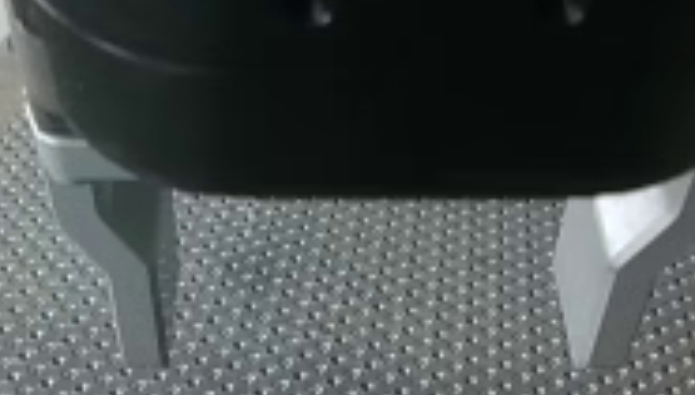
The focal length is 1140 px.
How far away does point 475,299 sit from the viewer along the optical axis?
74.9 centimetres

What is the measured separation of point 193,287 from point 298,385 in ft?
0.368

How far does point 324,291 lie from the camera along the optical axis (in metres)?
0.738

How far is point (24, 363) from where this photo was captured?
25.41 inches

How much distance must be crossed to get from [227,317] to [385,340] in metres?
0.099

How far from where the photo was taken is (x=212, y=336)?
2.248ft

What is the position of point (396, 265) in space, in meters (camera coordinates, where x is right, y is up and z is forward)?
(0.033, -0.046, 0.773)

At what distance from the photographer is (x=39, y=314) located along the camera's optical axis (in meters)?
0.685

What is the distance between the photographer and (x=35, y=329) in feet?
2.208

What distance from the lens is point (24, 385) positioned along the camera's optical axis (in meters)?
0.629

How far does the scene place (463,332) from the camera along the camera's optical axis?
715mm

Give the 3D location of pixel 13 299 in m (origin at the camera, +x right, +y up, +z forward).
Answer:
(-0.207, -0.062, 0.694)

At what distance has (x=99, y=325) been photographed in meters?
0.681

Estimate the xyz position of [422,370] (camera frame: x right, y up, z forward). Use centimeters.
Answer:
(4.5, -10.3, 67.9)
